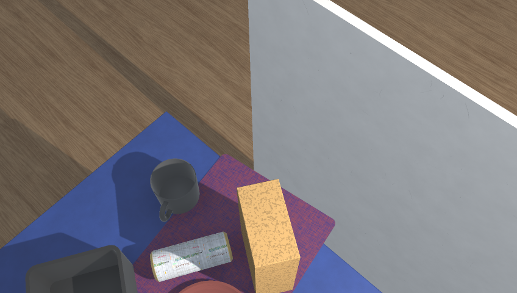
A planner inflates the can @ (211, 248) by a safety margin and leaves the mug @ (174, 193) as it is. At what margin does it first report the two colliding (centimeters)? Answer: About 4.7 cm.
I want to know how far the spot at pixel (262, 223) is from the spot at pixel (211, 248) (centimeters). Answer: About 16.5 cm.
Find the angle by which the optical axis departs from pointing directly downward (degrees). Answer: About 29°.
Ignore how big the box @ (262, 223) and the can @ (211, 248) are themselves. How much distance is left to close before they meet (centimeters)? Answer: About 2.5 cm.
